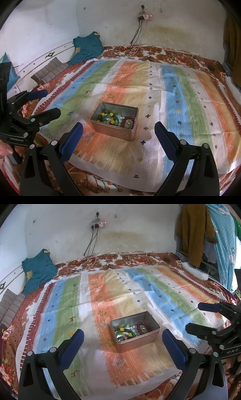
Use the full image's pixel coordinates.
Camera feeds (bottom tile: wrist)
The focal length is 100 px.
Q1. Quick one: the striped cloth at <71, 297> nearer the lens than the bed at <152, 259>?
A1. Yes

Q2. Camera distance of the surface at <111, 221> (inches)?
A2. 31.8 inches

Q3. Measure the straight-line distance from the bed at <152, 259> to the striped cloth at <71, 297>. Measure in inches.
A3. 38.6 inches

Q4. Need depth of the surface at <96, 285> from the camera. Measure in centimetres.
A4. 60.8 centimetres

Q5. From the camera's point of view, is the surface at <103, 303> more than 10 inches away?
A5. Yes

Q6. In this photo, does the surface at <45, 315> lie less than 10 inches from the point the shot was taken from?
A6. No

